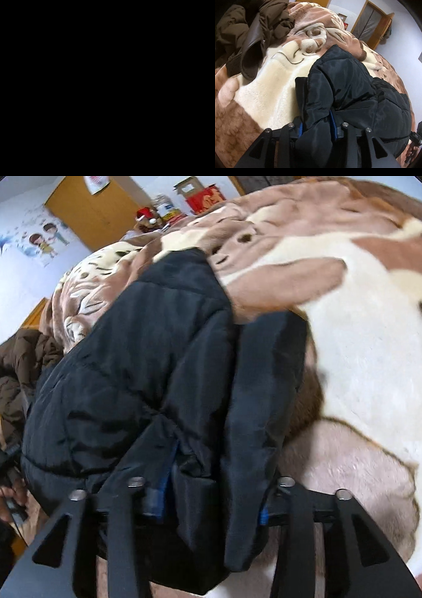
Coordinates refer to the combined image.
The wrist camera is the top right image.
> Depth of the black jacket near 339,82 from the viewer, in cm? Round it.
about 12 centimeters
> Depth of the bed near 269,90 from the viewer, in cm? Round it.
about 15 centimeters
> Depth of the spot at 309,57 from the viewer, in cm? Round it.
about 26 centimeters
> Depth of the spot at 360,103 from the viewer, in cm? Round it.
about 13 centimeters
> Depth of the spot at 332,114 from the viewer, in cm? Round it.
about 10 centimeters
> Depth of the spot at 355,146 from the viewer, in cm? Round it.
about 5 centimeters
